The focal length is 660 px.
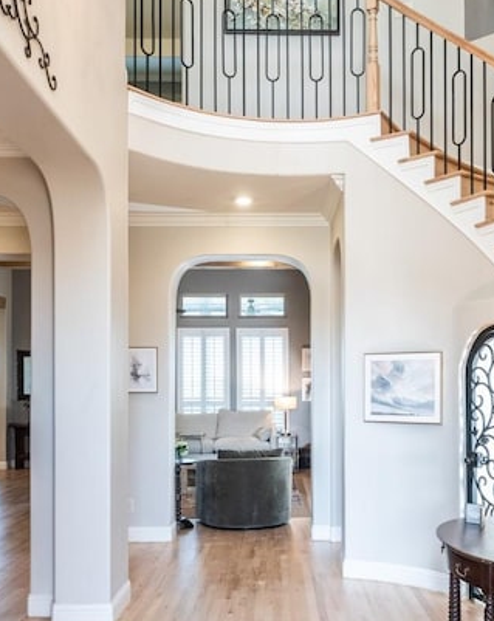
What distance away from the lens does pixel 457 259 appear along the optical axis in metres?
4.71

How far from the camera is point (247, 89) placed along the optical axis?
6.91 meters

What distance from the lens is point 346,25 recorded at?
6692 mm

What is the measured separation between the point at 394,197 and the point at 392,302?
78cm

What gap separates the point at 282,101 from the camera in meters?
6.68

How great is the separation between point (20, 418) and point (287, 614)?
32.5 ft

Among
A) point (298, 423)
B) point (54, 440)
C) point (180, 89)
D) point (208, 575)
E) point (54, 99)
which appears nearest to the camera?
point (54, 99)

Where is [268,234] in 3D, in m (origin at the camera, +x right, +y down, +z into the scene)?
(0.24, -0.73, 6.84)

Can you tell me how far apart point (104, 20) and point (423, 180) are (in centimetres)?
231

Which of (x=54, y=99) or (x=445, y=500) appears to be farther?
(x=445, y=500)

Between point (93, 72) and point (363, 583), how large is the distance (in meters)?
3.74

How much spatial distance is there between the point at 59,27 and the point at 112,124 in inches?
39.3

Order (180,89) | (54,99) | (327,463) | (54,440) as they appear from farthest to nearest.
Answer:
(180,89) > (327,463) > (54,440) > (54,99)

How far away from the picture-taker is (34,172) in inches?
175

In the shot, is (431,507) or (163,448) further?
(163,448)

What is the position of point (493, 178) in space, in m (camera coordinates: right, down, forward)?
(2.02, -1.05, 5.48)

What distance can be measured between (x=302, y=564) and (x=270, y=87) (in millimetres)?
4484

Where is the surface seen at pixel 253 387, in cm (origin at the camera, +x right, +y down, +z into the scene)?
(14, 151, 1259)

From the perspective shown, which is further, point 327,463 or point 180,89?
point 180,89

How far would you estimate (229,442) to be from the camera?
8.28 m

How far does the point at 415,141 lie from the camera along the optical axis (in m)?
5.30

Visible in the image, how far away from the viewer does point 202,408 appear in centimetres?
1254

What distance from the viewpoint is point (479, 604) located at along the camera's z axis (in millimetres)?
4045
